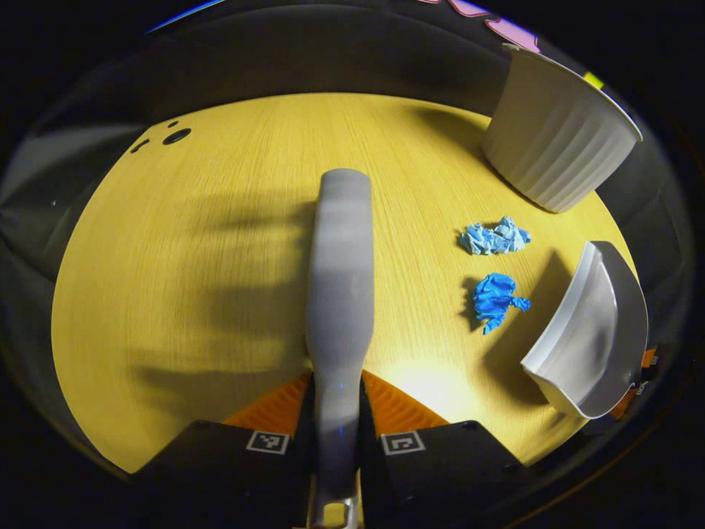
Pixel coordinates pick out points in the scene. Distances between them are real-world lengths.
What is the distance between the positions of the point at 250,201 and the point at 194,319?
0.412ft

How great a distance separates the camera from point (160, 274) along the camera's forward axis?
153 millimetres

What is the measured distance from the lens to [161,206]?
182 mm

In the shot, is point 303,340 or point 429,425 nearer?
point 429,425

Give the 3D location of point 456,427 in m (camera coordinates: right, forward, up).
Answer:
(0.043, 0.065, -0.073)

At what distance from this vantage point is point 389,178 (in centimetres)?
22.9

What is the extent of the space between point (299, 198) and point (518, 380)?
281mm

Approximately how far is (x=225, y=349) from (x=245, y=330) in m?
0.023

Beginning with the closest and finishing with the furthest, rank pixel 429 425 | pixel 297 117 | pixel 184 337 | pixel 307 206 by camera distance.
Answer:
pixel 429 425 → pixel 184 337 → pixel 307 206 → pixel 297 117

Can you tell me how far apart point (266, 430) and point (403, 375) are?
111 mm

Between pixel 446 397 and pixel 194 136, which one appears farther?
pixel 194 136

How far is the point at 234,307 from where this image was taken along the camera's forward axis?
0.153 metres

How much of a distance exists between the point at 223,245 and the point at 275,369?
0.386ft

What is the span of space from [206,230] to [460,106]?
58.4 centimetres

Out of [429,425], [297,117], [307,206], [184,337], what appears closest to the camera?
[429,425]

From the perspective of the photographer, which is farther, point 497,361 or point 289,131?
point 289,131

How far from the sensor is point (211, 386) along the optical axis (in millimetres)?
125

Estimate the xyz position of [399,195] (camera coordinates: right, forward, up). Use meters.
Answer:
(0.047, 0.220, 0.078)

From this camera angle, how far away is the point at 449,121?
0.331 m

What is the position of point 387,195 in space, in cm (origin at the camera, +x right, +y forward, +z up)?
(3.5, 21.8, 7.6)

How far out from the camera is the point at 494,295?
0.167 metres

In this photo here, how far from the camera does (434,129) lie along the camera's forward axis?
0.983 ft

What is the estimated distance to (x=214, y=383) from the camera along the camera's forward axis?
0.127 m
